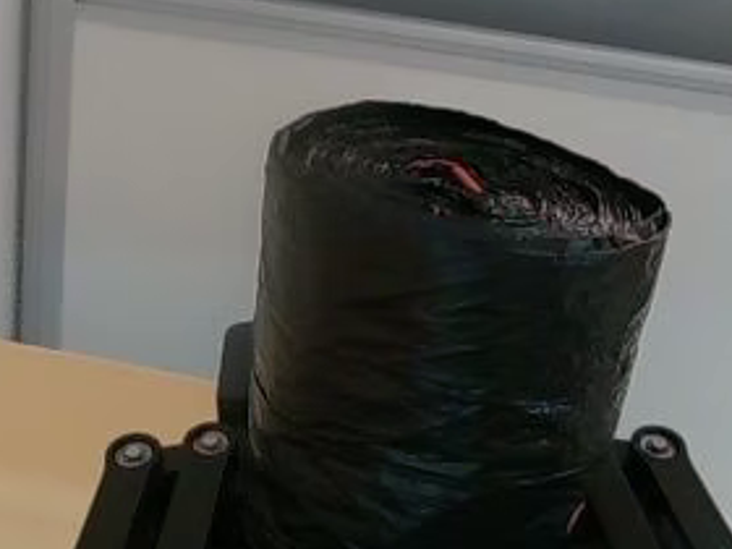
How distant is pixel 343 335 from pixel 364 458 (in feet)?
0.050

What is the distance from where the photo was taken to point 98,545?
13.3cm

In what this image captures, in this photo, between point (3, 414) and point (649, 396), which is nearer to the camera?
point (3, 414)

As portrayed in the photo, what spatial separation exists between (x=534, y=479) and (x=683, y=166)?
63.3 cm

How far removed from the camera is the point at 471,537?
0.407 feet

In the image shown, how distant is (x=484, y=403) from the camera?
11.7 cm

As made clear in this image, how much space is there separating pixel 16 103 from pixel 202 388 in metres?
0.349

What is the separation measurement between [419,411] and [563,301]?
0.81 inches

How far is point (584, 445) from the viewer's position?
12.7 centimetres

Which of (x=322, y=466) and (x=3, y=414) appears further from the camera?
(x=3, y=414)

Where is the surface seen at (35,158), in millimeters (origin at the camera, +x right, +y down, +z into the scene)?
(-242, -85, 759)

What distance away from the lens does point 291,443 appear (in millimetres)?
129

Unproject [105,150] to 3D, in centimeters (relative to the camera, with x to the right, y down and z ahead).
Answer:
(-18.9, -9.0, 75.5)

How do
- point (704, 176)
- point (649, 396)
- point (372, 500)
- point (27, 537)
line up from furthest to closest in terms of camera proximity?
point (649, 396) → point (704, 176) → point (27, 537) → point (372, 500)

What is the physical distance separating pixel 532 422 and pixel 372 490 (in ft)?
0.067

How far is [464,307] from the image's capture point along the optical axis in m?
0.112

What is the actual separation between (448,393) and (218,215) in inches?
26.12

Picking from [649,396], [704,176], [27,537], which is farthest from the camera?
[649,396]

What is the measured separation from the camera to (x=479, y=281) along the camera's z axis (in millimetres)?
111

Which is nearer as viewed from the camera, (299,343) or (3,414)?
(299,343)

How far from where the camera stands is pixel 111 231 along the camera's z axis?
30.59 inches

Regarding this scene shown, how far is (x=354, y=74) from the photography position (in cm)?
72.6

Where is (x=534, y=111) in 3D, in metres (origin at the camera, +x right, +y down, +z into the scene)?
(0.118, -0.114, 0.717)
